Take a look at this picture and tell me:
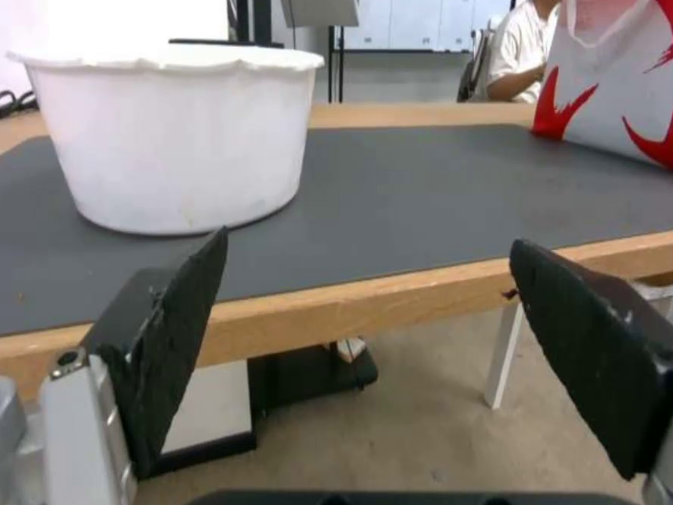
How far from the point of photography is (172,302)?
93 millimetres

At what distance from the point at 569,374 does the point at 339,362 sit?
4.101 ft

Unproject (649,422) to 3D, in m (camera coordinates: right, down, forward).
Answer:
(0.066, 0.027, 0.077)

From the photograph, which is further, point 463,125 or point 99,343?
point 463,125

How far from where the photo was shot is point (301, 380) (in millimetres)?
1254

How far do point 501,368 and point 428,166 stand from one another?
95.0cm

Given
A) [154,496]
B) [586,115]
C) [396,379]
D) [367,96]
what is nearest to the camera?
[586,115]

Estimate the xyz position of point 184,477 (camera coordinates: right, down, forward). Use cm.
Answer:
(-43.2, 48.0, 105.0)

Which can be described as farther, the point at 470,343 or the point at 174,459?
the point at 470,343

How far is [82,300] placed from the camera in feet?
0.778

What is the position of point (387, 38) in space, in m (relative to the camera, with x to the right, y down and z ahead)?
(0.426, -1.342, 3.081)

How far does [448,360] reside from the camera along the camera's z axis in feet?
4.700

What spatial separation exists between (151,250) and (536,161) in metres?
0.483

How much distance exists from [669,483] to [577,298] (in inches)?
1.38

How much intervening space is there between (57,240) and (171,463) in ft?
3.072

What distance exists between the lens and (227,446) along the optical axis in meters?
1.096

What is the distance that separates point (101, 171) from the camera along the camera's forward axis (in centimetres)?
25.8

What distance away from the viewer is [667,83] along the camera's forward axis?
448 mm

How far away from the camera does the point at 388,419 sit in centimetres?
121.5

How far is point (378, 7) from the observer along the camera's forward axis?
300.3cm

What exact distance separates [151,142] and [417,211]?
0.235m

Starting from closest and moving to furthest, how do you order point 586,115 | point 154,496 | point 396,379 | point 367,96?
point 586,115 < point 154,496 < point 396,379 < point 367,96

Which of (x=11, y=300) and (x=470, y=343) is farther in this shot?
(x=470, y=343)
